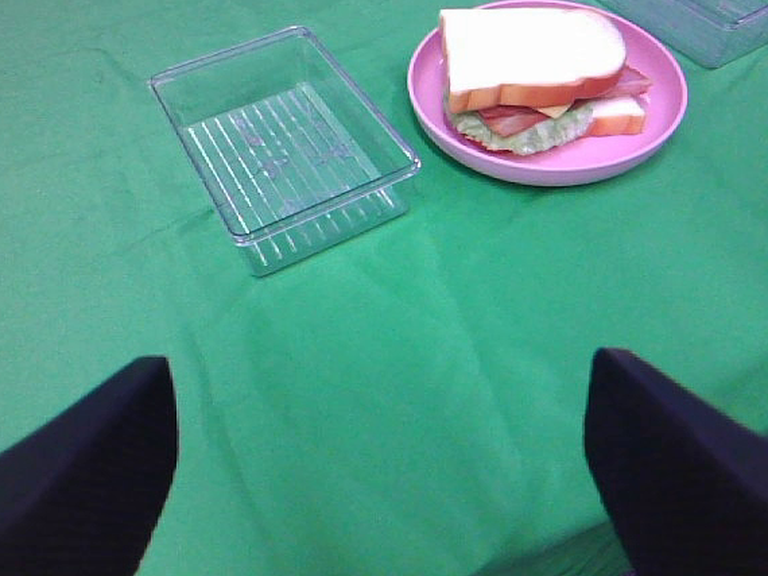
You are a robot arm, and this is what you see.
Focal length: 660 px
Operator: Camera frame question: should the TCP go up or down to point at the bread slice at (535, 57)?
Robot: up
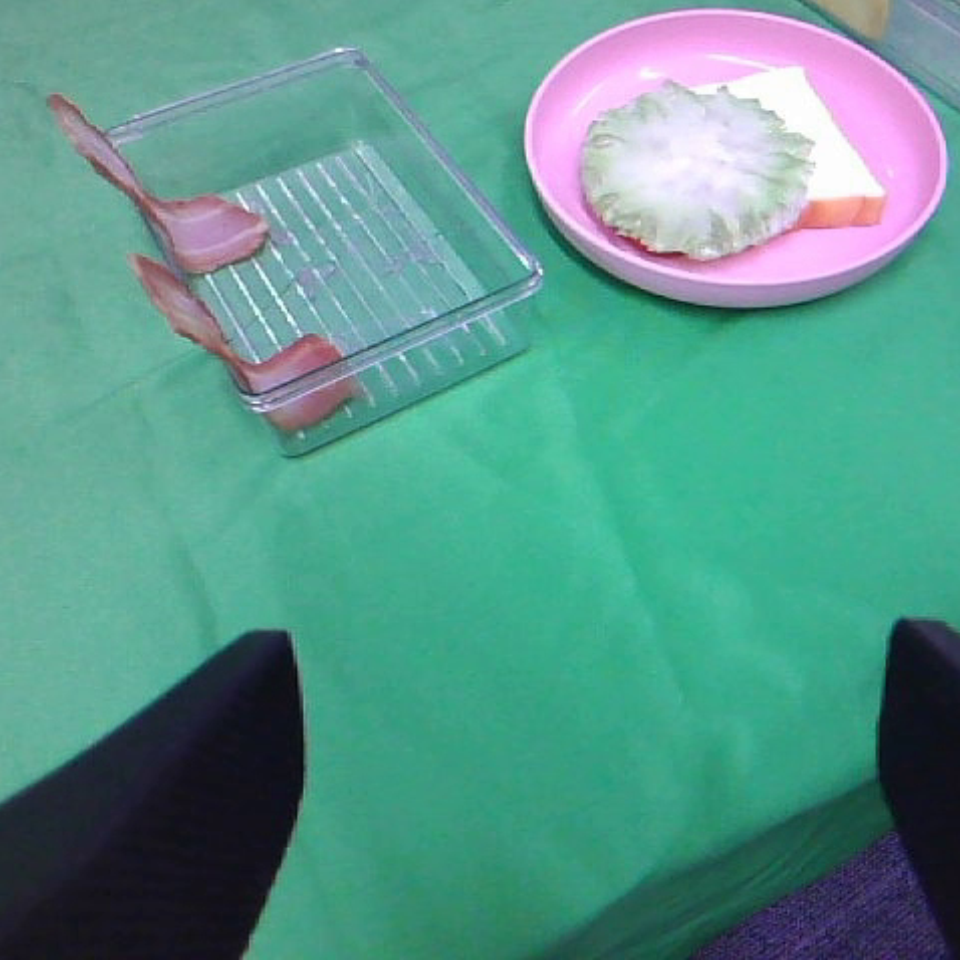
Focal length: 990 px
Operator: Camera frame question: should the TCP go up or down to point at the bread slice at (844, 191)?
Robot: up
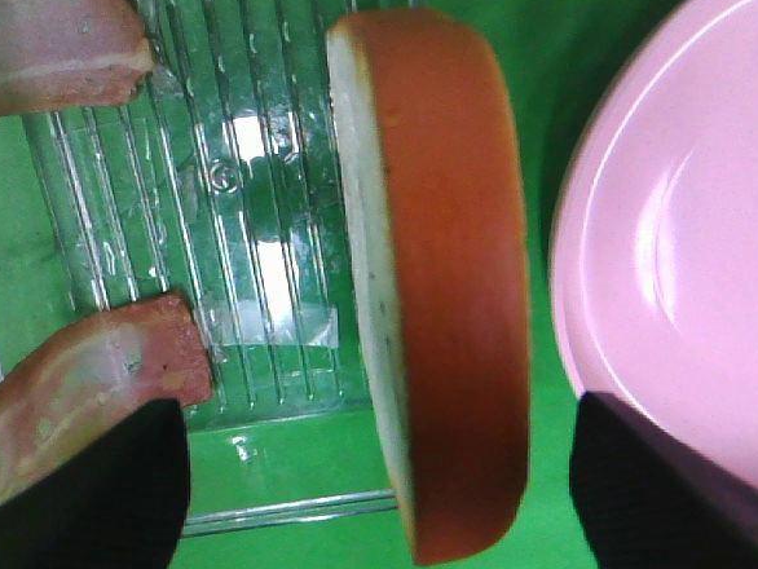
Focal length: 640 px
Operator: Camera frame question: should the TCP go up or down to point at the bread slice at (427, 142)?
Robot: up
